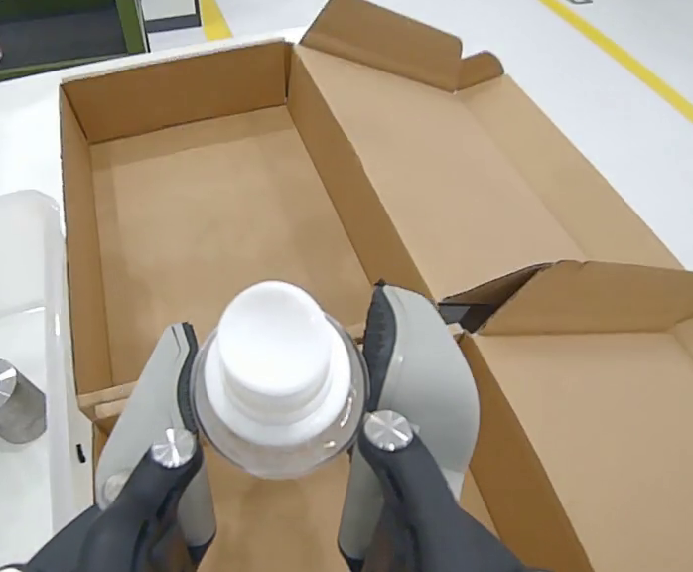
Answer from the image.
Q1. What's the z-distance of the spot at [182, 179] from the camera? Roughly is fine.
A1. 17in

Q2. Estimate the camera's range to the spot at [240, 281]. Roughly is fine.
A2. 15in

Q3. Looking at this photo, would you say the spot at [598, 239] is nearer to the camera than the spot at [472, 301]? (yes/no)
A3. No

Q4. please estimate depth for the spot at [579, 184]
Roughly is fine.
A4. 19in

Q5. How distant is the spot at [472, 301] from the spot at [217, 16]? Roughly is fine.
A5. 77in

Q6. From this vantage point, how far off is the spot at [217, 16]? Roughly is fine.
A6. 73in

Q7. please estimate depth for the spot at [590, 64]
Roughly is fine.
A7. 72in

